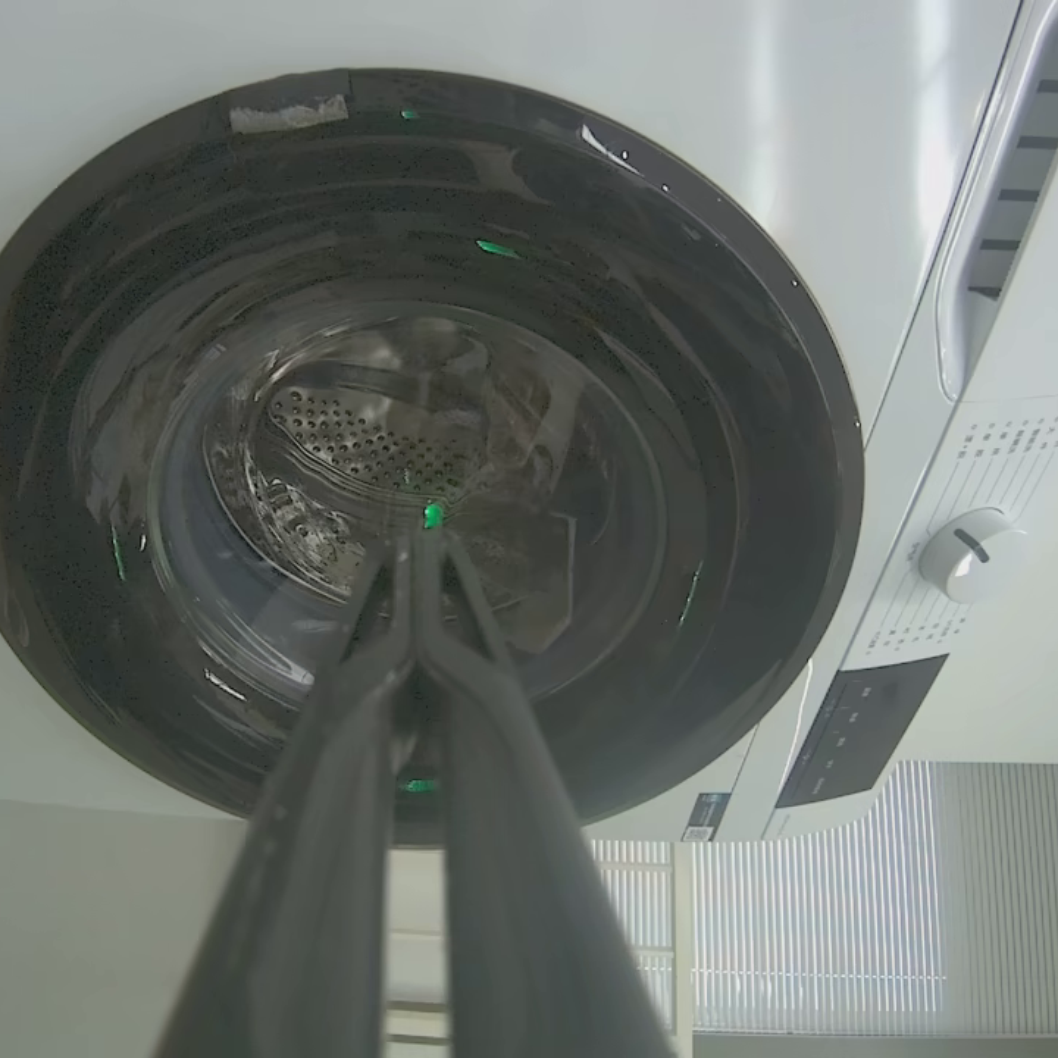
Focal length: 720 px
Can I get the width of the knob? A rough figure will do. Around 6 centimeters across.
what depth is the knob at
A rough figure will do. 45 centimeters or so.
